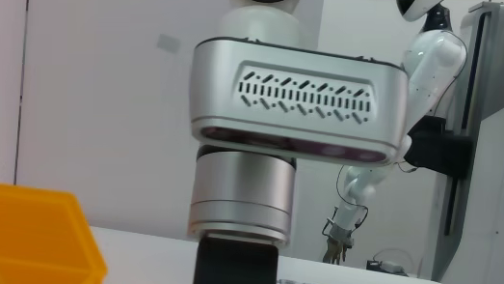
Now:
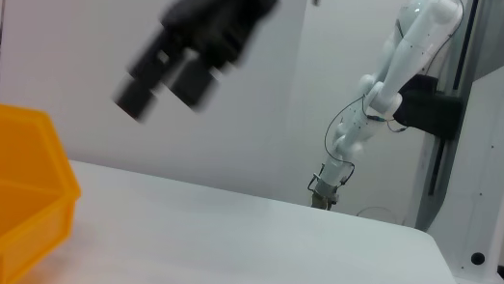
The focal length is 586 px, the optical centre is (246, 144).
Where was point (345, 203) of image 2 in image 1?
[359, 246]
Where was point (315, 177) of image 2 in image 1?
[329, 221]
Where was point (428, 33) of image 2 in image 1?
[433, 75]
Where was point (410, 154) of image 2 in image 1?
[422, 193]
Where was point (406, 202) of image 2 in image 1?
[422, 242]
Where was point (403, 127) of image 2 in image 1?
[414, 168]
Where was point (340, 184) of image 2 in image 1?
[355, 227]
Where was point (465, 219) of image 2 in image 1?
[484, 259]
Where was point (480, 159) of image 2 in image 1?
[494, 198]
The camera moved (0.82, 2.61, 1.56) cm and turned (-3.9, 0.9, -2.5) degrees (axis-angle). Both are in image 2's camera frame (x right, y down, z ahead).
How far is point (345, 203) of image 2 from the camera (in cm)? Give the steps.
In image 1: (359, 246)
Lens distortion: small
Without the rotation = (359, 246) rotated by (3.9, -0.9, 2.5) degrees = (345, 210)
Parallax in y = 210 − 203 = 7 px, too small to triangulate
Depth by eye ≈ 236.0 cm
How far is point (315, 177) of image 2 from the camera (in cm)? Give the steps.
In image 1: (329, 221)
Lens distortion: small
Without the rotation = (329, 221) rotated by (3.9, -0.9, 2.5) degrees = (317, 184)
Parallax in y = 184 − 177 = 7 px, too small to triangulate
Depth by eye ≈ 201.6 cm
